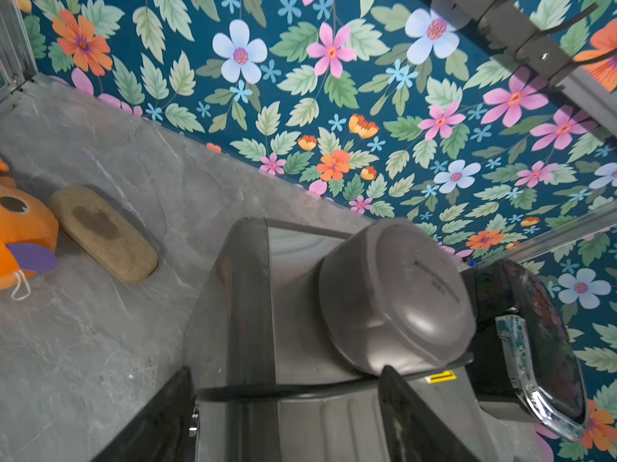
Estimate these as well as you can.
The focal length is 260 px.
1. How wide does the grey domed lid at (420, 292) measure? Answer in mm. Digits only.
68
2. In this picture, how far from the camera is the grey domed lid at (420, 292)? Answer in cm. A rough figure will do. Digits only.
12
